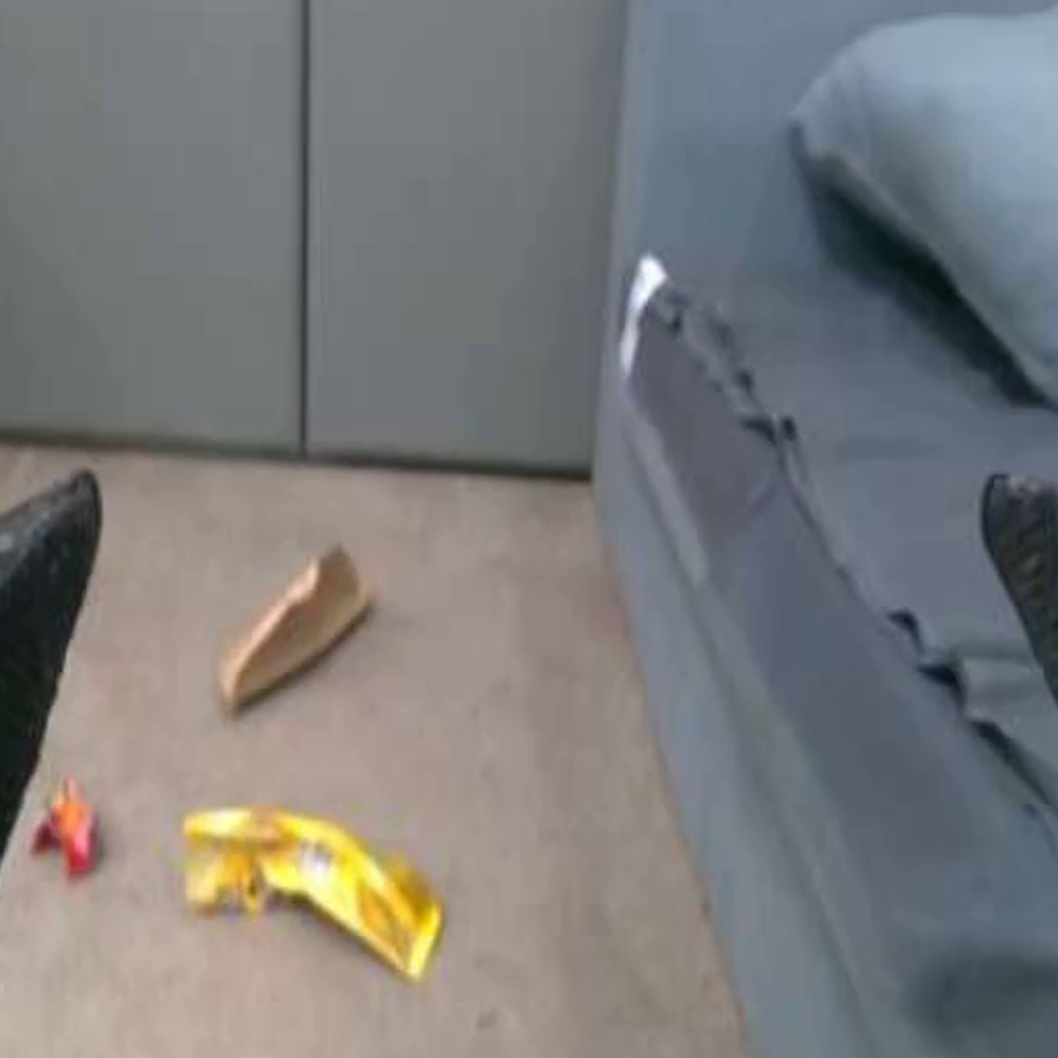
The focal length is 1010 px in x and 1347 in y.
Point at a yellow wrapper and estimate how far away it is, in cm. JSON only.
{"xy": [312, 875], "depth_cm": 71.2}
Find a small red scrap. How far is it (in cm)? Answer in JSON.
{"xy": [64, 830], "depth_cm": 76.1}
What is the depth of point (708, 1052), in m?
0.650
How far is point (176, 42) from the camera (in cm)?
122.8
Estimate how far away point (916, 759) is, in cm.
38.5
